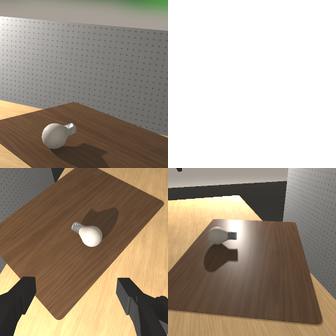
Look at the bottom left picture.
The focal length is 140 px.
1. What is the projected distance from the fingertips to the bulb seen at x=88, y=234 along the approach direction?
About 8.3 inches.
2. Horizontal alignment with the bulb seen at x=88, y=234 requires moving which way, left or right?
Confirmed: right.
